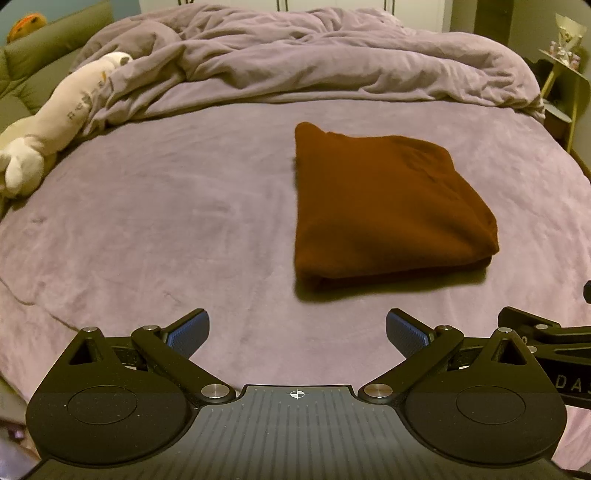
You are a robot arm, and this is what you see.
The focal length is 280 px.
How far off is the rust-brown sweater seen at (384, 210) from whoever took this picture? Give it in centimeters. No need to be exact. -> Roughly 26 centimeters from the viewpoint.
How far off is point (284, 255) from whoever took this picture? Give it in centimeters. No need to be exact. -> Roughly 30 centimeters from the viewpoint.
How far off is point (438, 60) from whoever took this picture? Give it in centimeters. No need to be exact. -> Roughly 52 centimeters from the viewpoint.
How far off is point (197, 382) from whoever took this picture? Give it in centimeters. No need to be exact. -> Roughly 6 centimeters from the viewpoint.
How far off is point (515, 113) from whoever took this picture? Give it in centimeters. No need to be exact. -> Roughly 53 centimeters from the viewpoint.
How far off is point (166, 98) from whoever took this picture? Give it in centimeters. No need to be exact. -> Roughly 59 centimeters from the viewpoint.
